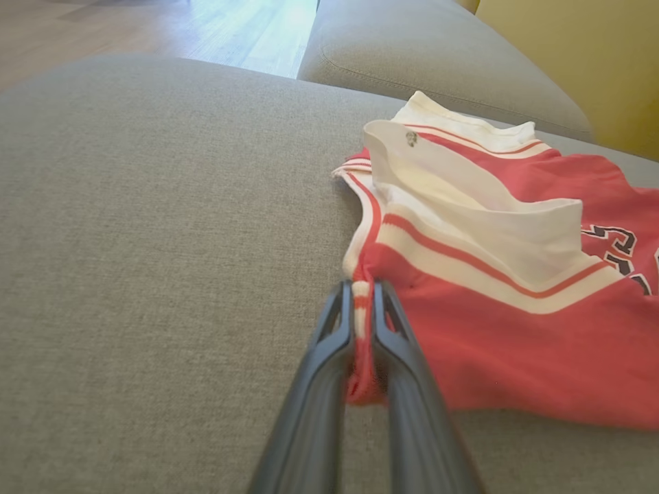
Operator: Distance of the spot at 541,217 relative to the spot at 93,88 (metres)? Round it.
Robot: About 0.33 metres
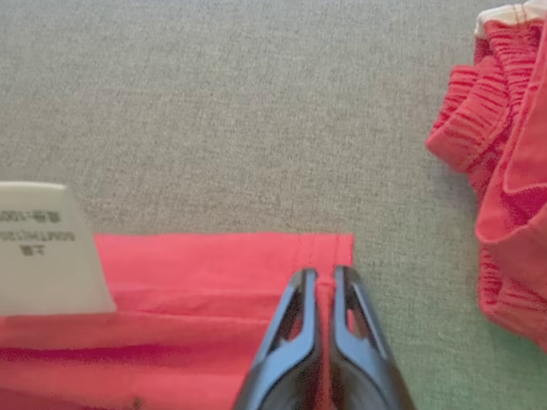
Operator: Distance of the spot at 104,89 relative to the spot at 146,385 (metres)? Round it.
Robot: About 0.16 metres
